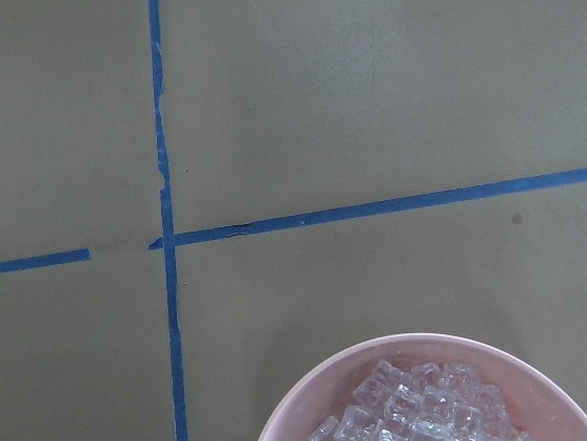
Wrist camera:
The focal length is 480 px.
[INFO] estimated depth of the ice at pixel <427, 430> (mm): 297
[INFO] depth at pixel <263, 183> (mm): 403
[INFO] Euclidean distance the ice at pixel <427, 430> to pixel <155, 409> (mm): 213
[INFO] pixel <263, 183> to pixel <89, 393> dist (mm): 223
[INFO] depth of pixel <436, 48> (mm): 398
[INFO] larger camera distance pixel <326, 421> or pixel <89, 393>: pixel <89, 393>
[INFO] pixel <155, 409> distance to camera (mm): 385
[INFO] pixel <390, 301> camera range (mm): 368
